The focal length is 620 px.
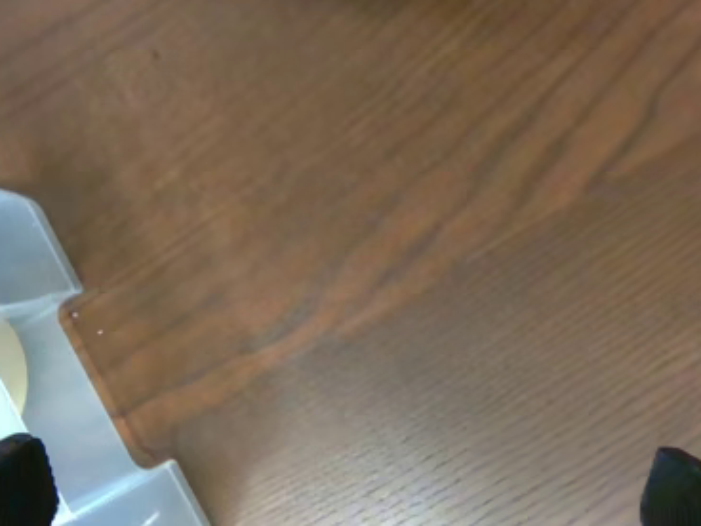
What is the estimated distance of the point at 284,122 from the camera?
0.317 metres

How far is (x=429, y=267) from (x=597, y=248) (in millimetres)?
80

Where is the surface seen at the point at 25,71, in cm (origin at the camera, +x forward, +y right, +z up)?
(33.7, -18.0, 10.6)

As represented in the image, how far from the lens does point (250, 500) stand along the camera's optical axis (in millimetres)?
322

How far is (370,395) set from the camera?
0.312 metres

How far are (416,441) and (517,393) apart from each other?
0.055m

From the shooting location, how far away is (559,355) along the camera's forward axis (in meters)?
0.299

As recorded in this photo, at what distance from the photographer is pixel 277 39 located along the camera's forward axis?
0.317 meters

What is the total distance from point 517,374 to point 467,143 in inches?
4.53

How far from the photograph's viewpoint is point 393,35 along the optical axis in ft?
1.011

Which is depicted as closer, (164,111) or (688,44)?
(688,44)

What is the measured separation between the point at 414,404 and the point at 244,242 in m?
0.119

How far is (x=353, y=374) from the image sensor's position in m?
0.313

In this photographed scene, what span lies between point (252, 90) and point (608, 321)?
0.210 meters

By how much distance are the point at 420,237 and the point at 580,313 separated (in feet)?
0.278

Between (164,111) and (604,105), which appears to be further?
(164,111)

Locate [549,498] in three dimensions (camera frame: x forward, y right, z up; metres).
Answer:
(0.300, 0.097, -0.115)

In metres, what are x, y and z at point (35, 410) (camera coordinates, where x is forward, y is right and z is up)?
(0.332, -0.172, -0.081)

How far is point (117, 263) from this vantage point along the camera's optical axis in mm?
331

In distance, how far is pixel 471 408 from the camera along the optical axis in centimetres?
30.5
